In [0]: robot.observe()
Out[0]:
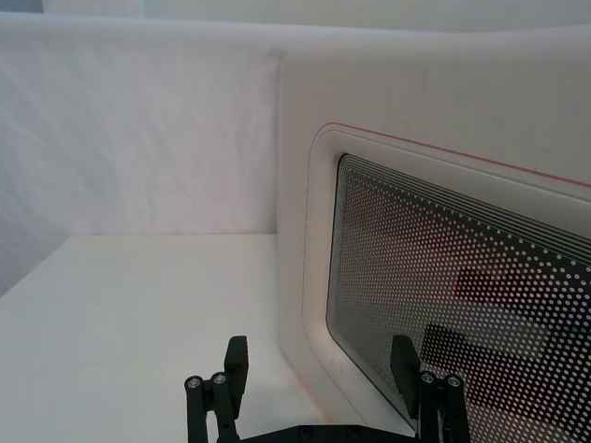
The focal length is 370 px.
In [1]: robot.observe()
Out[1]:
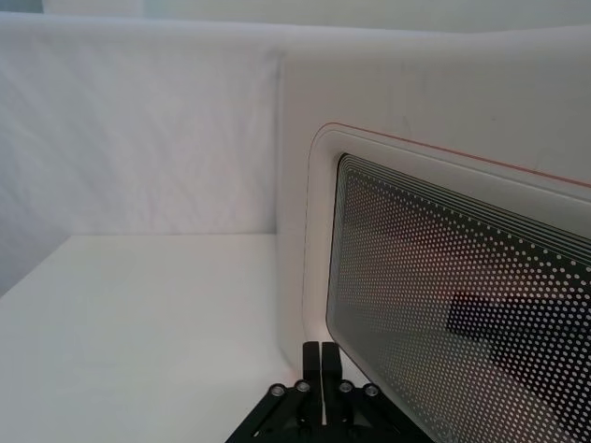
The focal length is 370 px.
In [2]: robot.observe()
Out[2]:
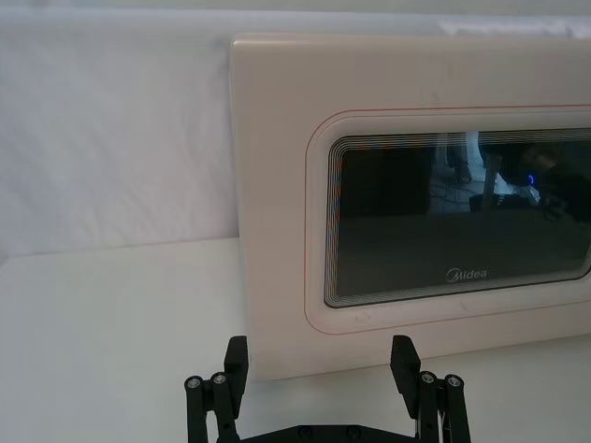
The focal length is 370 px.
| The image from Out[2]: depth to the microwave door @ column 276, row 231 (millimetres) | 229 |
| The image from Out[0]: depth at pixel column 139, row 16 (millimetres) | 540 |
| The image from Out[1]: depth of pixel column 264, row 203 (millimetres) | 572 |
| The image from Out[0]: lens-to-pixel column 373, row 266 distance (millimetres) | 203 |
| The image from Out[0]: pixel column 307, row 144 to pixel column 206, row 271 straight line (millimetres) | 298 |
